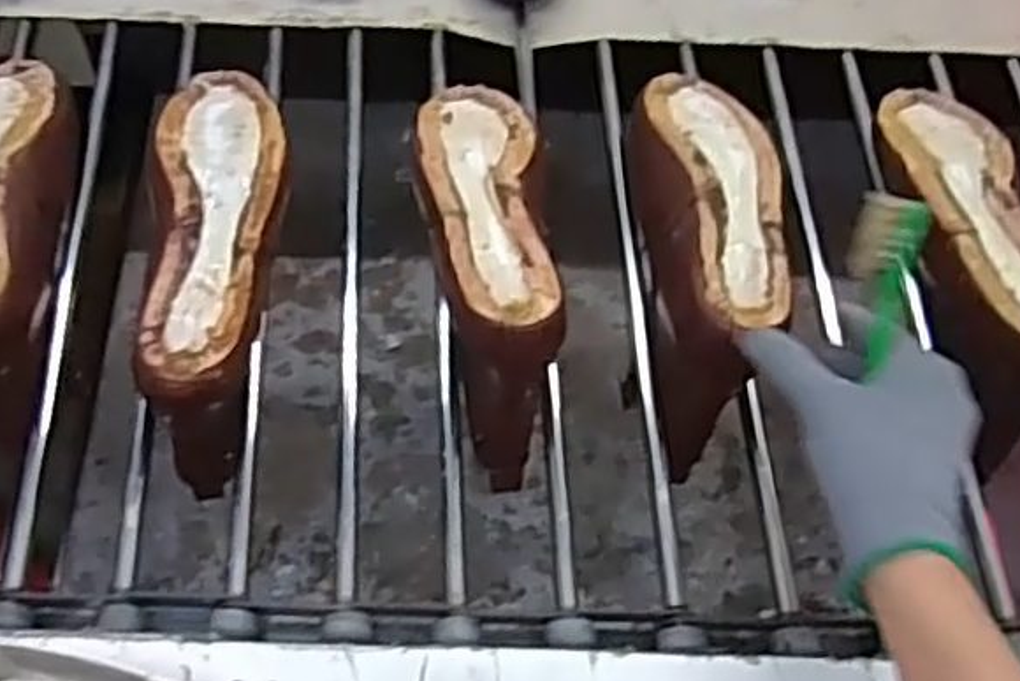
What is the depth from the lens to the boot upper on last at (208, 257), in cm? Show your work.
Opposite edges: (236, 70), (198, 497)
Actual size parallel to the image plane ≈ 26.2 cm
Size in the image = √((236 - 198)² + (497 - 70)²) = 429 px
Focal length ≈ 1080 px
Depth = focal length × actual size / size in the image = 1080 × 26.2 / 429 = 66.0 cm
